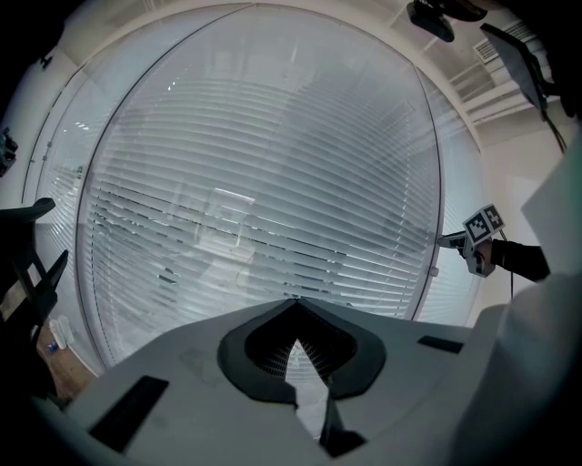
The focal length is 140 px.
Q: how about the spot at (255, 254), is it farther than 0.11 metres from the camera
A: Yes.
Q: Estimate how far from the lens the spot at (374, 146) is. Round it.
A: 0.28 metres.
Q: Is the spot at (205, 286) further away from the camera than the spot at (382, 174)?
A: No.
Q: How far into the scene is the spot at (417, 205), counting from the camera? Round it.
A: 0.33 metres.
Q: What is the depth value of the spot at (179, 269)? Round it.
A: 0.21 metres.
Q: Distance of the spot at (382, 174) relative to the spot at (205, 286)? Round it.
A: 0.46 metres.
